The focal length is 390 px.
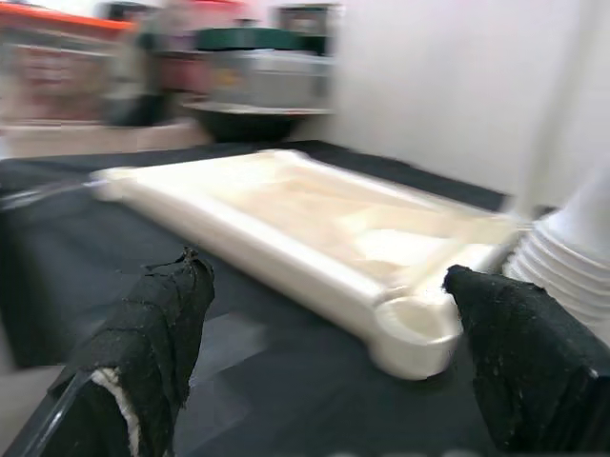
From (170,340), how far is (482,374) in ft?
0.223

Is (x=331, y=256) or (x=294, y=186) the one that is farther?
(x=294, y=186)

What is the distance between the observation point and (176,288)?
0.080 metres

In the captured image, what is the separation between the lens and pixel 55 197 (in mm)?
543

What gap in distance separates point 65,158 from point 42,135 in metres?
0.337

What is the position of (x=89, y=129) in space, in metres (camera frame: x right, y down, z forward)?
(-0.589, -0.267, 1.045)

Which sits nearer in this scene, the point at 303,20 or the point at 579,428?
the point at 579,428

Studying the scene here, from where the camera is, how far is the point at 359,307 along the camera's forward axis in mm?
309

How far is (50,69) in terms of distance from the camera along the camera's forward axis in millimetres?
974

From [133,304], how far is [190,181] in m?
0.533

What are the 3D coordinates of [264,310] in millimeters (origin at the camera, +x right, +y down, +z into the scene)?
(-38, 75, 349)

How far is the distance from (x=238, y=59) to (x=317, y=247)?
2.260 feet

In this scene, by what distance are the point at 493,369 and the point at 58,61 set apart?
1.202 metres

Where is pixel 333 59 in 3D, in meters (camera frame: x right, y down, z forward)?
(0.070, -0.444, 1.015)

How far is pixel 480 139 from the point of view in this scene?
0.807 meters

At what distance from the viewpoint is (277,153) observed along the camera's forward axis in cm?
74.9

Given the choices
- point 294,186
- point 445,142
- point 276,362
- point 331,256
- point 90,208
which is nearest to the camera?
point 276,362

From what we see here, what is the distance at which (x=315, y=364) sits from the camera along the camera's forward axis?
29.1cm

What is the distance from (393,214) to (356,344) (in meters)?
0.267

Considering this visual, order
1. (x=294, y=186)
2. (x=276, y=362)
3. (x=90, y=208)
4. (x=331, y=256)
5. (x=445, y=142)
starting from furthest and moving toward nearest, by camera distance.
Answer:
(x=445, y=142)
(x=294, y=186)
(x=90, y=208)
(x=331, y=256)
(x=276, y=362)

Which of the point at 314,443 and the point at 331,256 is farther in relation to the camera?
the point at 331,256

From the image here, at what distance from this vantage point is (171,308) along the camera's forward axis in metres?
0.075

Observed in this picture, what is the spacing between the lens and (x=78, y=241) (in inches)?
17.27
